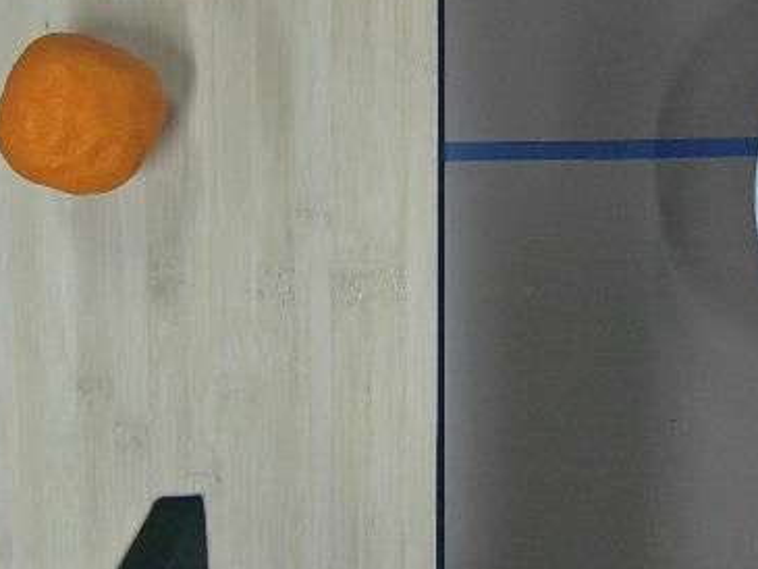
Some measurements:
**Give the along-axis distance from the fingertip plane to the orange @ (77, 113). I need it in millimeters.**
Around 270 millimeters forward.

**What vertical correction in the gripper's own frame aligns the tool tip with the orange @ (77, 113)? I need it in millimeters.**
The gripper should go 54 millimeters up.

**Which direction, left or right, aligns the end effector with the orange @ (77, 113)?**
My answer: left.

